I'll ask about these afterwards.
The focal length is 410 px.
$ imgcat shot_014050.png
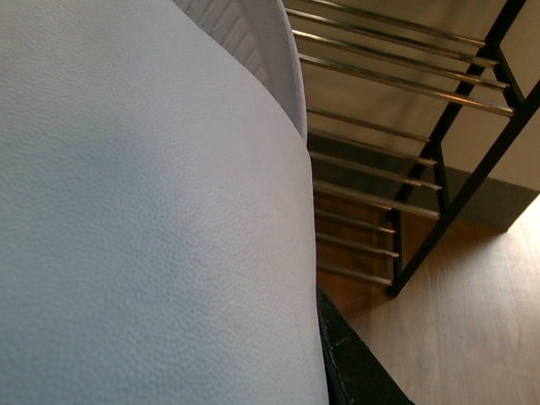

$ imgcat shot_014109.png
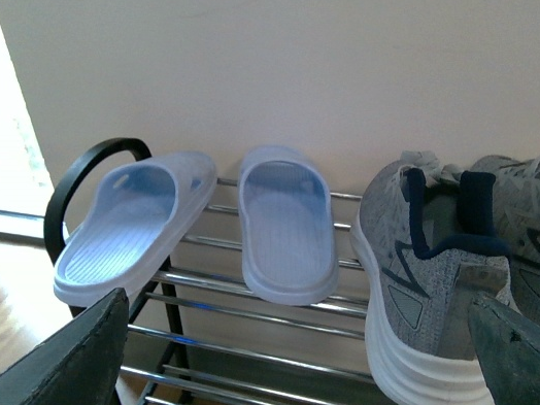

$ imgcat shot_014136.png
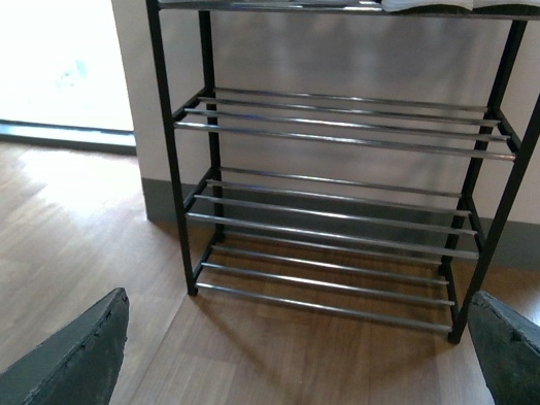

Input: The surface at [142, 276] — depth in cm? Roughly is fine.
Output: About 87 cm
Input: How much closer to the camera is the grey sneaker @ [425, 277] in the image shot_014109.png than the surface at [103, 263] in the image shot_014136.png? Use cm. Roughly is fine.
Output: 69 cm
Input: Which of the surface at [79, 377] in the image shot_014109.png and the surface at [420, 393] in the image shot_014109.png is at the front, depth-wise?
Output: The surface at [79, 377] in the image shot_014109.png
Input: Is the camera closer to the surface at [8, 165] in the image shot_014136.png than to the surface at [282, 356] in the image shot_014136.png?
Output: No
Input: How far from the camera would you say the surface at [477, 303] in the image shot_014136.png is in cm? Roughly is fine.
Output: About 10 cm
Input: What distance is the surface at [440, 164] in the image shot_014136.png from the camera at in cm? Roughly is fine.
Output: About 78 cm
